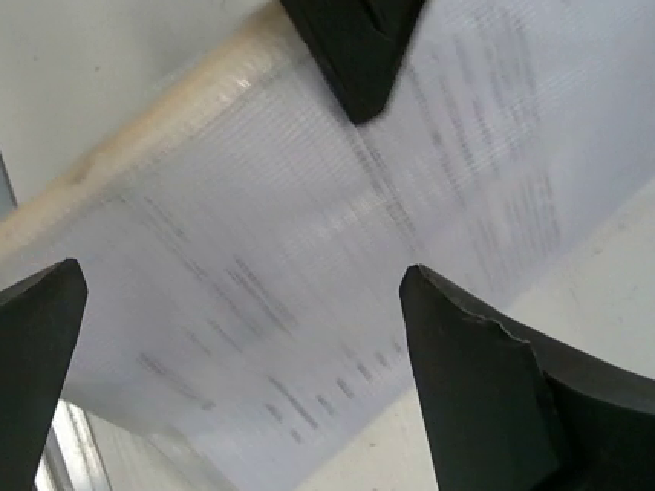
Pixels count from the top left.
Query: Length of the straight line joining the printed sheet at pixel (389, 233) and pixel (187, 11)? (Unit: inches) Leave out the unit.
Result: 7.8
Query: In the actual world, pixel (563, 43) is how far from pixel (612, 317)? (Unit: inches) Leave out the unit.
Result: 7.4
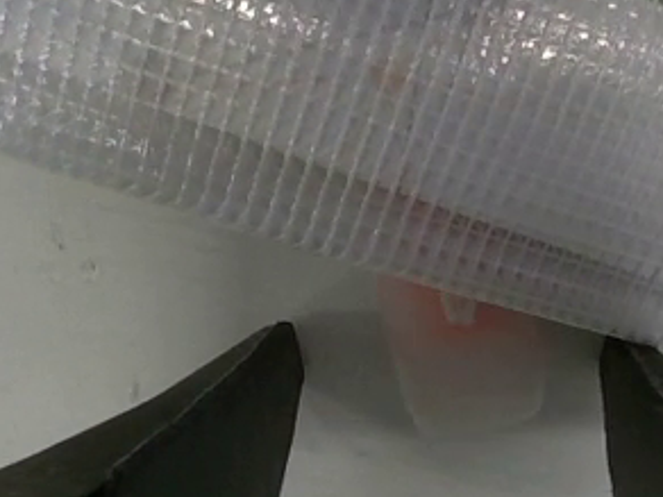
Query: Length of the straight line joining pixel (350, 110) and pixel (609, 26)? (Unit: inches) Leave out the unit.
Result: 1.5
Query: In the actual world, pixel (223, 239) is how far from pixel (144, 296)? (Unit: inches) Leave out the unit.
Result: 0.7
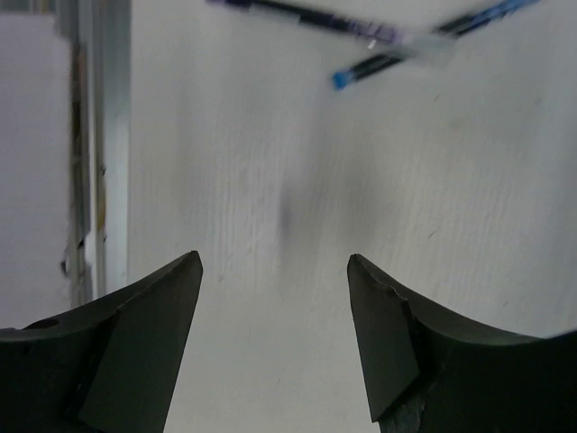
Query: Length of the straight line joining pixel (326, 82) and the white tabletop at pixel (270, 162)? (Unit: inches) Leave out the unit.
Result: 2.3
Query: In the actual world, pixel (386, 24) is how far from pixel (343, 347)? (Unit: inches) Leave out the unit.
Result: 7.9
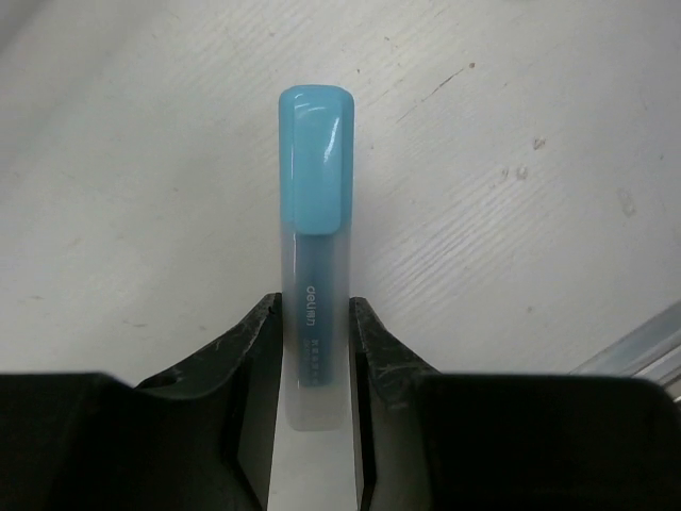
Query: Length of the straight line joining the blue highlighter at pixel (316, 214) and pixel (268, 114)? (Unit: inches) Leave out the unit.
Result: 3.7
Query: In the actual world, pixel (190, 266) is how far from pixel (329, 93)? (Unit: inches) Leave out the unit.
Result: 5.0
